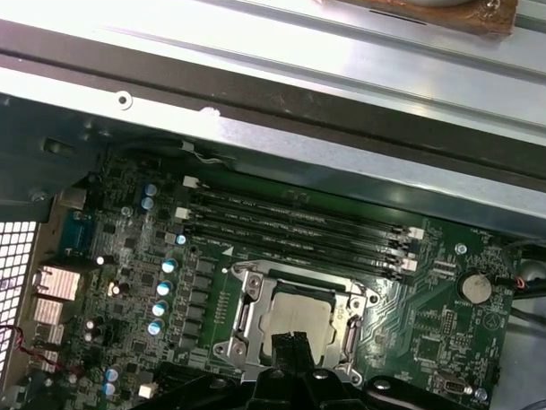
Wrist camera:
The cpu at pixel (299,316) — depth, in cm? around 23.1 centimetres
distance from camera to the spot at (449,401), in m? around 0.100 metres
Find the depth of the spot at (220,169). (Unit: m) around 0.238 metres
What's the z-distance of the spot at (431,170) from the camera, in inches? around 3.7 inches
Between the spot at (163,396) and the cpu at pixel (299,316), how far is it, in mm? around 143 millimetres
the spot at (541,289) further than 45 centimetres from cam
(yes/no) no
